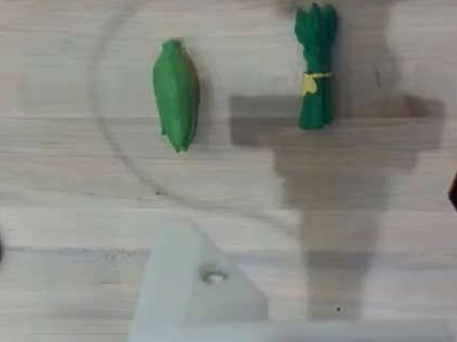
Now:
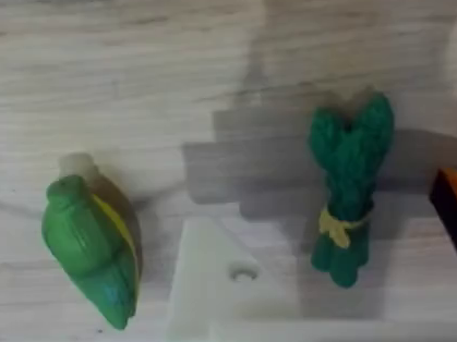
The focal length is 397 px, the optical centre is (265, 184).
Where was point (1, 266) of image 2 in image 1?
[124, 125]
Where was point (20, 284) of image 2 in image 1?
[129, 142]
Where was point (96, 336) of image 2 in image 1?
[162, 193]
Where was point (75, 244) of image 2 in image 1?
[177, 79]
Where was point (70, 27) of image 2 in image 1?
out of view
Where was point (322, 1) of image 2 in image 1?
out of view
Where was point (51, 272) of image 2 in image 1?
[149, 134]
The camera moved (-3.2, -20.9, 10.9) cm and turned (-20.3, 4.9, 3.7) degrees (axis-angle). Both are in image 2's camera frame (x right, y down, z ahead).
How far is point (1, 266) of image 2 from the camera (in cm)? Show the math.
Match in image 1: (124, 125)
Lens distortion: small
Without the rotation = (124, 125) rotated by (20.3, -4.9, -3.7) degrees = (54, -27)
Disparity in y = -27 - 266 = -293 px
Pixels from centre = -27 - 184 = -211 px
Depth = (focal length * move down - pixels from centre * move ahead) / disparity = (397 * (-20.9) - (-211) * 10.9) / (-293) = (-8297.3 - (-2299.9)) / (-293) = -5997.4 / (-293) = 20.5 cm
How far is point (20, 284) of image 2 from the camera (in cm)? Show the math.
Match in image 1: (129, 142)
Lens distortion: small
Without the rotation = (129, 142) rotated by (20.3, -4.9, -3.7) degrees = (65, -5)
Disparity in y = -5 - 284 = -289 px
Pixels from centre = -5 - 184 = -189 px
Depth = (focal length * move down - pixels from centre * move ahead) / disparity = (397 * (-20.9) - (-189) * 10.9) / (-289) = (-8297.3 - (-2060.1)) / (-289) = -6237.2 / (-289) = 21.6 cm
